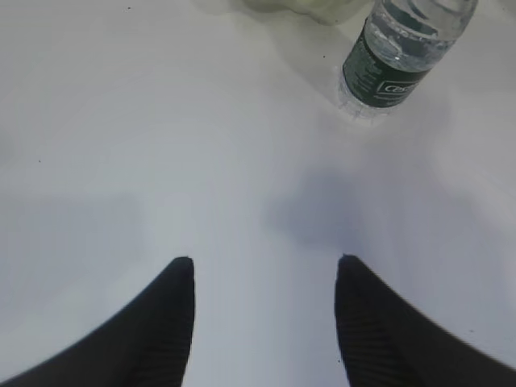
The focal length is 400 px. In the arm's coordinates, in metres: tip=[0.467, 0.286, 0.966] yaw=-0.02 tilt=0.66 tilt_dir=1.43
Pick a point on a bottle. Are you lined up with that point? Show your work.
Bottle: at (407, 35)
Spot straight below the gripper: (238, 293)
Error right in the picture ~ 0.100 m
Error up in the picture ~ 0.158 m
Picture right, in the arm's axes = (cos(yaw), sin(yaw)) = (cos(-0.02), sin(-0.02)) = (1.000, -0.020)
Picture up, in the arm's axes = (-sin(yaw), cos(yaw)) = (0.020, 1.000)
Move = error right * picture right + error up * picture up = 0.100 * (1.000, -0.020) + 0.158 * (0.020, 1.000) = (0.103, 0.156) m
Target = tip + move = (0.467, 0.286) + (0.103, 0.156) = (0.570, 0.442) m
Length of the move = sqrt(0.103**2 + 0.156**2) = 0.187 m
Lined up (within 0.02 m)? 0.187 >= 0.02, so no
